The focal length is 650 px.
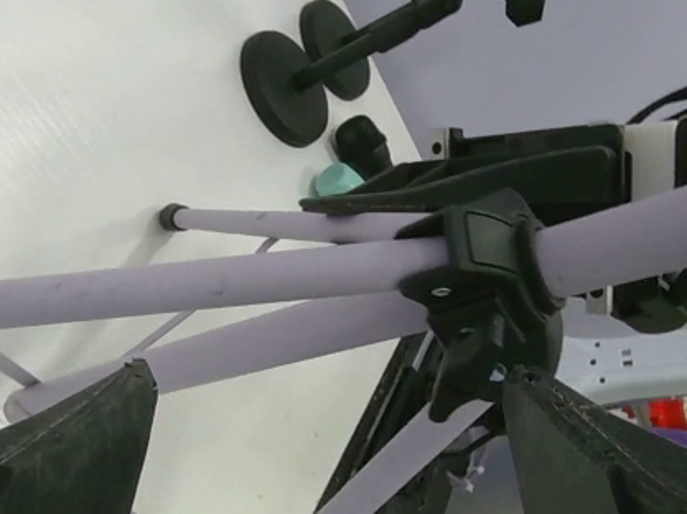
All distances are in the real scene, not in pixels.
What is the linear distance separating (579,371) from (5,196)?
47.3 centimetres

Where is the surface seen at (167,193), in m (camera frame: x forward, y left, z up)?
(0.468, 0.126, 0.045)

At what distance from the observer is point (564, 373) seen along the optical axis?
0.578 metres

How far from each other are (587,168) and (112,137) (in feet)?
1.043

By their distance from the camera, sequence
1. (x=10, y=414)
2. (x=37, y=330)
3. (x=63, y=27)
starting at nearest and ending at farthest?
1. (x=10, y=414)
2. (x=37, y=330)
3. (x=63, y=27)

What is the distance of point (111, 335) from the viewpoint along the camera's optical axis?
1.299 ft

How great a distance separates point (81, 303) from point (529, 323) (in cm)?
11.8

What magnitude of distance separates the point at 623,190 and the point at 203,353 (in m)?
0.174

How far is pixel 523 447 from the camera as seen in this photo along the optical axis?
132 millimetres

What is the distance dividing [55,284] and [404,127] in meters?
0.694

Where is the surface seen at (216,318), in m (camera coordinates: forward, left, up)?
(0.469, 0.092, -0.045)

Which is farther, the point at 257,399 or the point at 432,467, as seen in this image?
the point at 432,467

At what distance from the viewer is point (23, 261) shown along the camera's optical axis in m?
0.365

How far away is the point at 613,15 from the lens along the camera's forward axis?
2.349ft

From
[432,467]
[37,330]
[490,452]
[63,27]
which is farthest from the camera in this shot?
[490,452]

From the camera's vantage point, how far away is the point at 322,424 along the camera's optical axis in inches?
21.14

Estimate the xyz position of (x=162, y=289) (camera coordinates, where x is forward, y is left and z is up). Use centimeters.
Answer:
(16.8, 4.7, -0.8)

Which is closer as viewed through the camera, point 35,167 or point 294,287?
point 294,287

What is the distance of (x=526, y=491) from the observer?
0.422 feet

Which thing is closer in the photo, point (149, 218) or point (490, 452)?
point (149, 218)

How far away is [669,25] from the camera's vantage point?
2.301 feet

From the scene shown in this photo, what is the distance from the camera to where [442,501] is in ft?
2.143

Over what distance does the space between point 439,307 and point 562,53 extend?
67.6 cm
